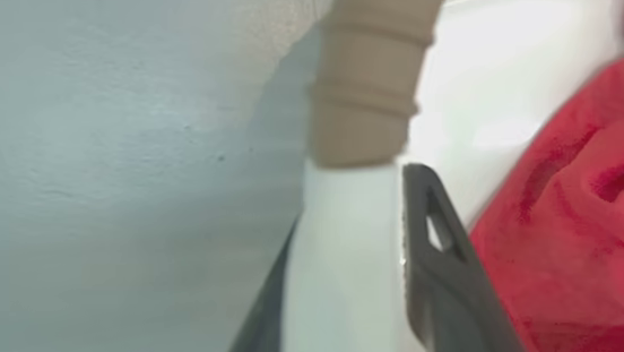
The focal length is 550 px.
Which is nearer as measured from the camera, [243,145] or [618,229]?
[618,229]

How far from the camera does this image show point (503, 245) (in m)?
0.185

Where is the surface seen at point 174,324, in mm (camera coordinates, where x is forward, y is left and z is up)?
(205, 48, -53)

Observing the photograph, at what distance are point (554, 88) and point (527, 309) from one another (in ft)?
0.270

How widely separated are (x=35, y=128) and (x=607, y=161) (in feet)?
0.621

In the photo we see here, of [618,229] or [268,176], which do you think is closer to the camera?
[618,229]

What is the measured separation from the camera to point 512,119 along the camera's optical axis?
198mm

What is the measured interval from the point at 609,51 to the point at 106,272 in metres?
0.201

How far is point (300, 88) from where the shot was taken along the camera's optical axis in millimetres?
200

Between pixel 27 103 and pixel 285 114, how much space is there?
8.5 cm

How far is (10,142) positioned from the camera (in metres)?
0.190

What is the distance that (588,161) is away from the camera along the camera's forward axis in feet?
0.573

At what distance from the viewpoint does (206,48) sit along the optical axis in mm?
196

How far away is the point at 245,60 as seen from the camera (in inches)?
7.80

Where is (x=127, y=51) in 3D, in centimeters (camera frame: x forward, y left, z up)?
(19.3, 6.2, 4.2)

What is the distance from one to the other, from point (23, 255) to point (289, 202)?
90 mm

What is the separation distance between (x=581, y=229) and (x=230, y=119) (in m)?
0.125

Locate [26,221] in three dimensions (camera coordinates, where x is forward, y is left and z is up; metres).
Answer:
(0.193, 0.094, -0.015)

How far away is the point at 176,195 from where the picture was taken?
7.85 inches

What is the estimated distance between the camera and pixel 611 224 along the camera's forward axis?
163 millimetres
